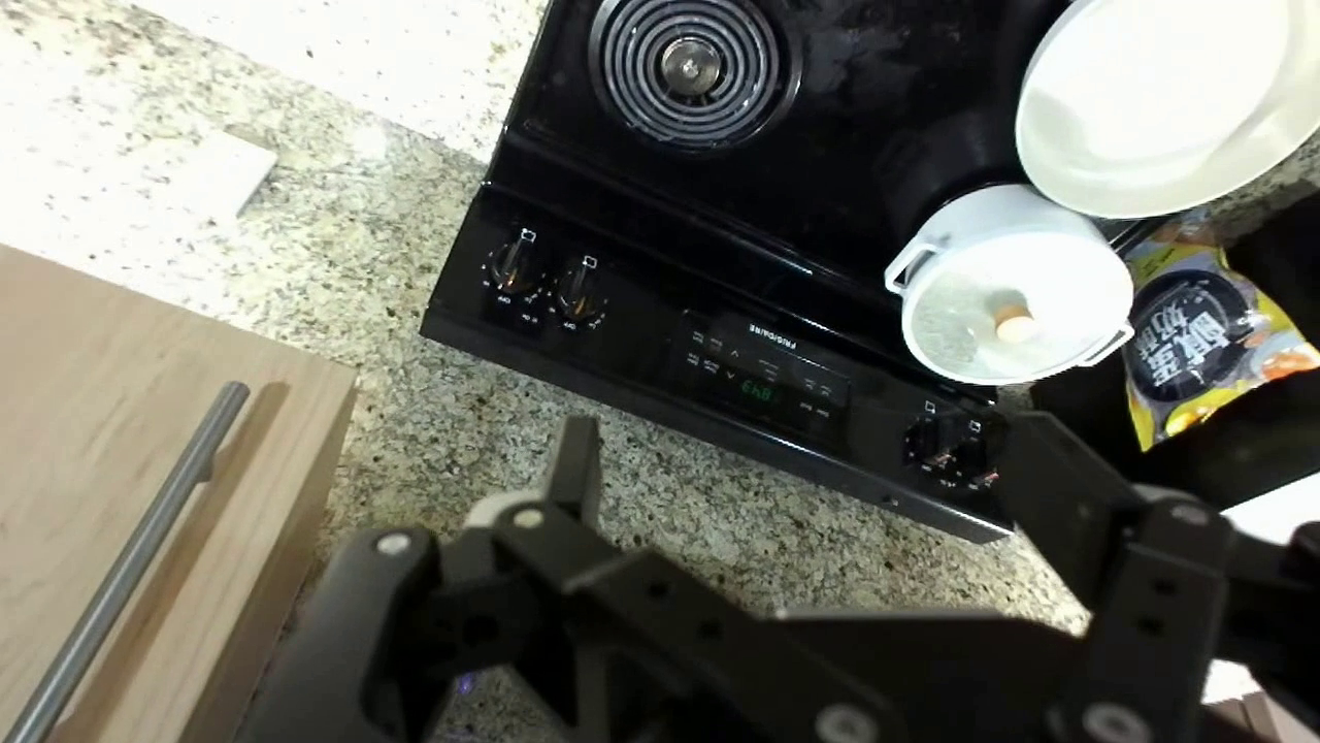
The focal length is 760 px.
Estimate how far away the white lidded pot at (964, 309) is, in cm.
98.2
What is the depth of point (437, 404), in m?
0.815
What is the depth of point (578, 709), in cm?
10.1
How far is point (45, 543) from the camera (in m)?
0.326
